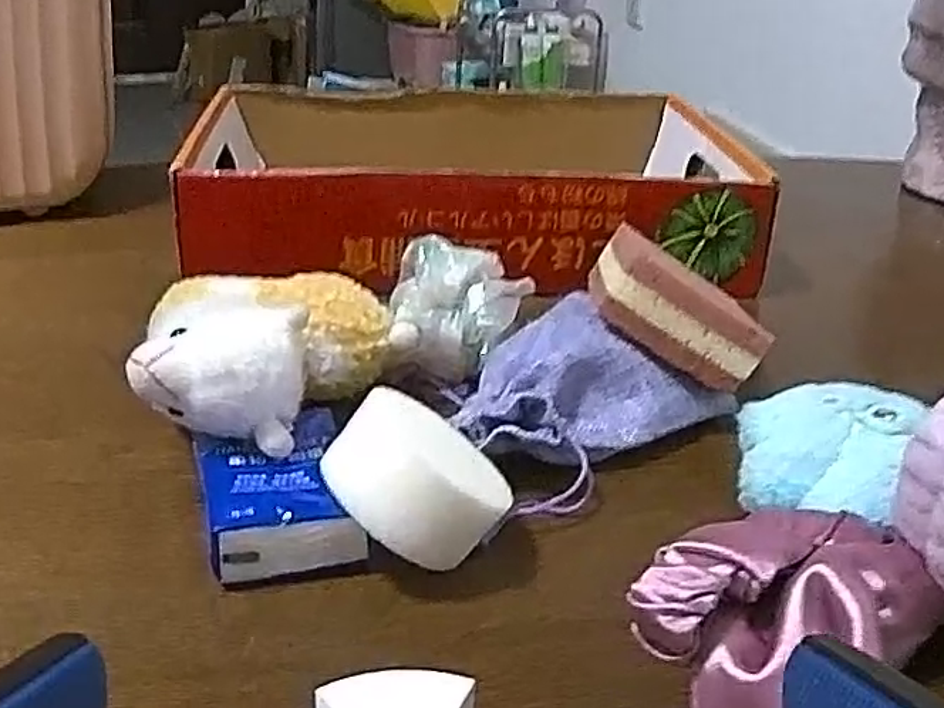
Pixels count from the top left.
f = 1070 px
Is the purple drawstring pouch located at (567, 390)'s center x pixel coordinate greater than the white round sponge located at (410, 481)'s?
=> yes
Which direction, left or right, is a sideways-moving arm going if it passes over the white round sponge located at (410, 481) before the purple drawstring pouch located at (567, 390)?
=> right
